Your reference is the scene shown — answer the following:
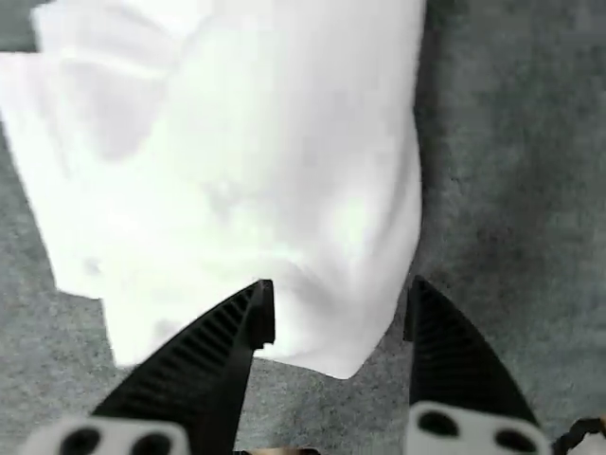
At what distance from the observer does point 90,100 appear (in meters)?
0.174

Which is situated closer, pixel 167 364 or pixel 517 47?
pixel 167 364

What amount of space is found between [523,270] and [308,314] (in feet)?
0.361

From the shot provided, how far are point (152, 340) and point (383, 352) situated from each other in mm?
125

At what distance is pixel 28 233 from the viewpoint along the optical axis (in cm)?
20.6

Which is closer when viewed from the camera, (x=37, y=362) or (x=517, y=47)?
(x=517, y=47)

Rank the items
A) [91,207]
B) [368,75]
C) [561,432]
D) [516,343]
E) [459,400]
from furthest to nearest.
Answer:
1. [561,432]
2. [516,343]
3. [91,207]
4. [368,75]
5. [459,400]

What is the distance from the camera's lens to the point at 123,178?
191 millimetres

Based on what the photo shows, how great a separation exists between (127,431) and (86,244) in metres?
0.154

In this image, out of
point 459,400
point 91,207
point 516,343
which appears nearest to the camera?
point 459,400

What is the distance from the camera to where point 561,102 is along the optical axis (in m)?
0.177

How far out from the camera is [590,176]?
7.57 inches

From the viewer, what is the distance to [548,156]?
7.42 inches

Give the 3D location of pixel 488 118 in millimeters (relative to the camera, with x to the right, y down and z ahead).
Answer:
(82, -43, 181)

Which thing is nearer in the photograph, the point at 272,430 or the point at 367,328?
the point at 367,328

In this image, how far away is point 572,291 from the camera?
22.2 cm

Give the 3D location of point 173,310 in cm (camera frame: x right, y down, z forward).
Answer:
(-6.0, 4.5, 22.2)

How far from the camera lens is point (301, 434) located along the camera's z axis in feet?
0.881

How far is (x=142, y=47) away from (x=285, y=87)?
0.057m

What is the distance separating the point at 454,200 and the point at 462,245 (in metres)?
0.025

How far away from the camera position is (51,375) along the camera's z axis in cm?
24.2

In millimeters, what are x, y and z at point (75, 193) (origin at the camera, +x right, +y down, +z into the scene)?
(-98, -13, 197)

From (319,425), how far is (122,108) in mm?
210
